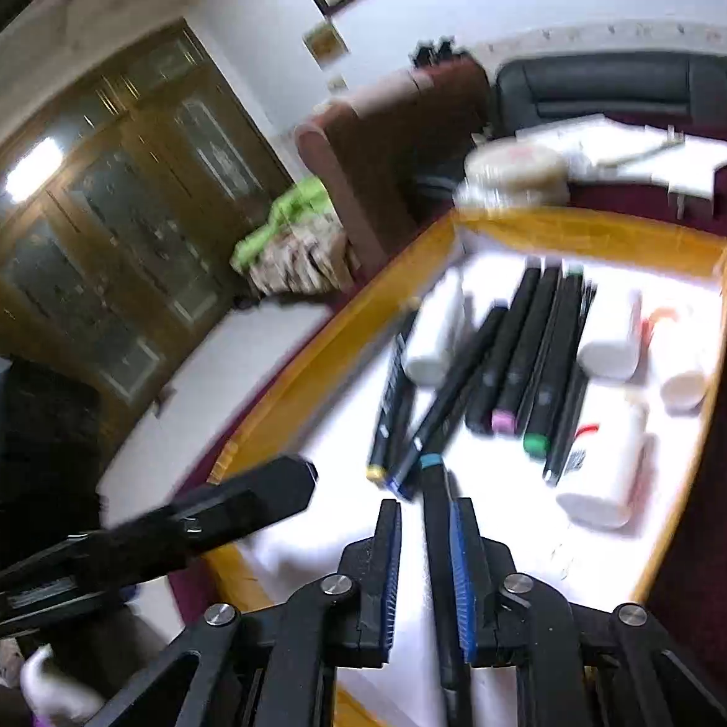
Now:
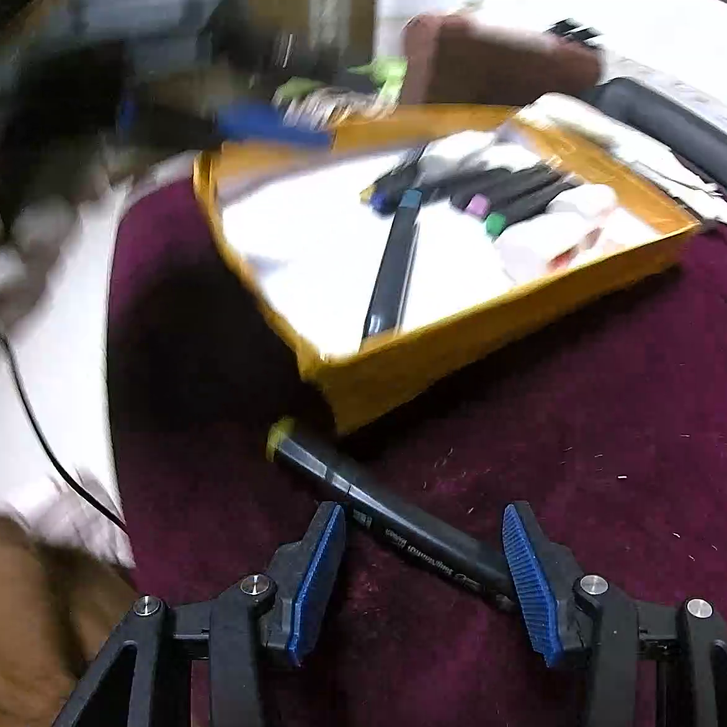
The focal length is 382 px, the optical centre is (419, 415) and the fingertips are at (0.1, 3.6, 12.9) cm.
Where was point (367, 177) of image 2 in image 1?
[366, 435]
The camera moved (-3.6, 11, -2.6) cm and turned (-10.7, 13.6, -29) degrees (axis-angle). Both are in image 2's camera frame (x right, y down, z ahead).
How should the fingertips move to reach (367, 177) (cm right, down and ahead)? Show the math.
In image 1: (366, 435)
Lens distortion: too large to triangulate
Depth ≈ 24.3 cm
Right of the camera ≈ -3.9 cm
Down from the camera ≈ -17.7 cm
Offset = (right, down, depth) - fingertips = (-3.9, -17.7, 24.3) - (0.1, 3.6, 12.9) = (-4.0, -21.3, 11.4) cm
Would the fingertips close on that exact spot? no
